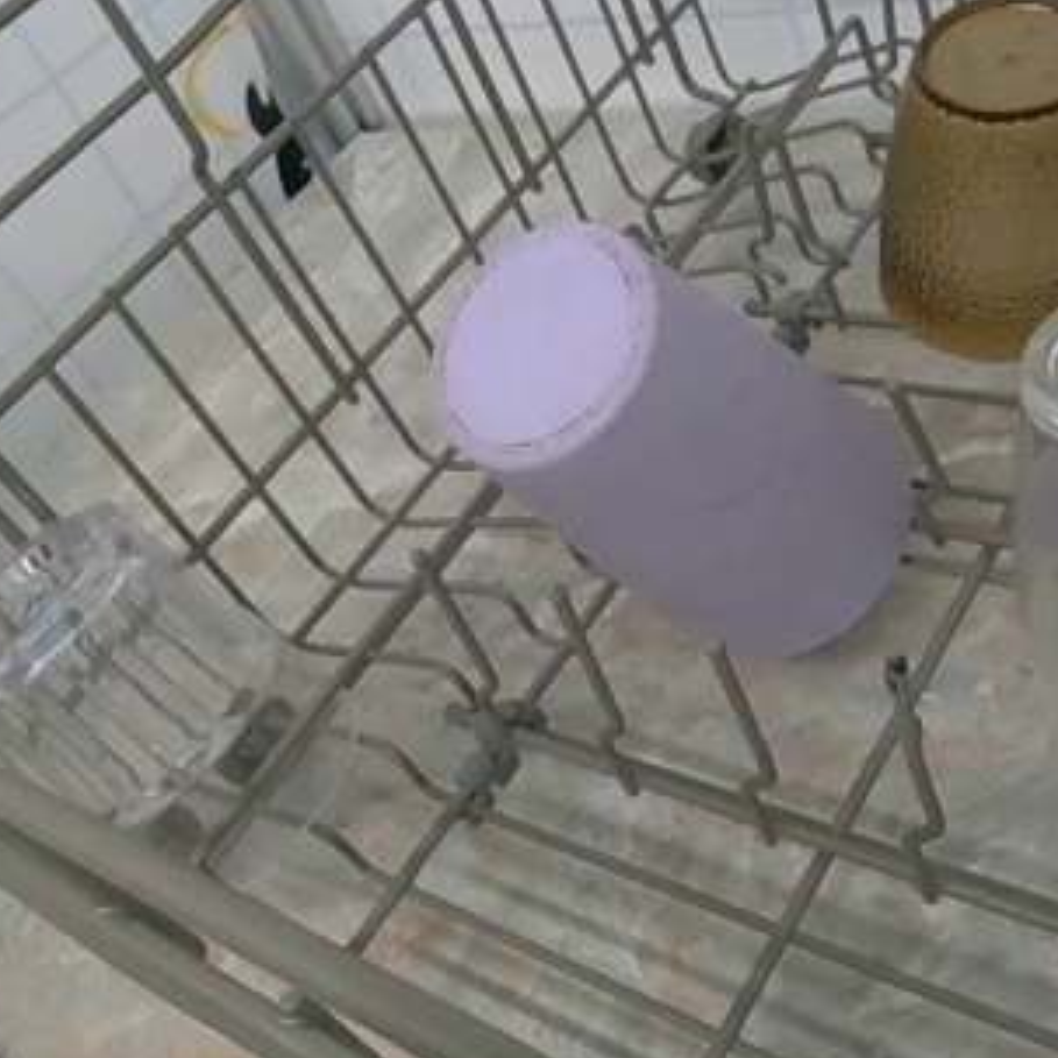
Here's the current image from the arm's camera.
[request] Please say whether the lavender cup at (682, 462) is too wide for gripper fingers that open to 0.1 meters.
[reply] nope
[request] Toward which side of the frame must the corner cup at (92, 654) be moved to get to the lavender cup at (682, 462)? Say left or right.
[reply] right
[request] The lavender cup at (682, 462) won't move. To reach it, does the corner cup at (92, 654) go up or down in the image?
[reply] up
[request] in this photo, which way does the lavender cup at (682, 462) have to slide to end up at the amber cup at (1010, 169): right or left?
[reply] right
